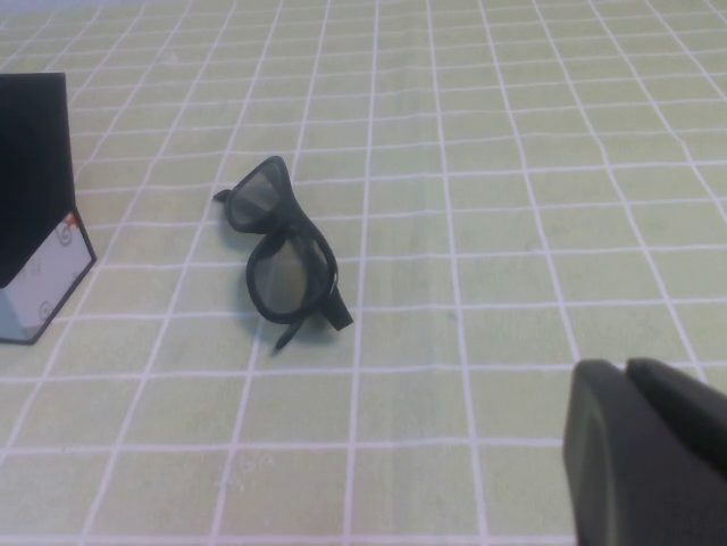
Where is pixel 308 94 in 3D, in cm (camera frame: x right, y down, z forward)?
(-4.1, -14.8, 53.2)

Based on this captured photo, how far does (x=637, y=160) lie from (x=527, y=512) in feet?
0.854

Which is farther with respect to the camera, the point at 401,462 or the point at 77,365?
the point at 77,365

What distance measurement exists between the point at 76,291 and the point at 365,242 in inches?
6.19

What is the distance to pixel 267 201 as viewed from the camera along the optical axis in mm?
394

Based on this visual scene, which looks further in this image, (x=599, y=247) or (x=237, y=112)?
(x=237, y=112)

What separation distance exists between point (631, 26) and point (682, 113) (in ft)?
0.506

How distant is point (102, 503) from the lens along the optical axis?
0.270m

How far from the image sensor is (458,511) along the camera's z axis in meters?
0.259

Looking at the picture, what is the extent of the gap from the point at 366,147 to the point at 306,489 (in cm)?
26.4

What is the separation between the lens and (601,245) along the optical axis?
1.220 ft

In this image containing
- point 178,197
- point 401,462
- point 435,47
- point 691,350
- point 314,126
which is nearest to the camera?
point 401,462

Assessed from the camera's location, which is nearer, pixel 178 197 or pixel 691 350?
pixel 691 350

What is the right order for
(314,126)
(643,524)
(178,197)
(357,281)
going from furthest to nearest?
1. (314,126)
2. (178,197)
3. (357,281)
4. (643,524)

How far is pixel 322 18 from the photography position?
647mm

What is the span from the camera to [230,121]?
0.510 m

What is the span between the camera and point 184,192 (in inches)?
17.34

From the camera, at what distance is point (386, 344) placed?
32.6 cm

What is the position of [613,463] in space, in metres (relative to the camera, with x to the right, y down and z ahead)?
(0.031, 0.022, 0.086)

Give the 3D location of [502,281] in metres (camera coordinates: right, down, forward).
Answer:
(0.073, -0.003, 0.355)

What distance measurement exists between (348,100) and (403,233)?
0.570 ft

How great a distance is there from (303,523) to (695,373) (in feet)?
0.594

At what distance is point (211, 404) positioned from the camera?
0.998 ft
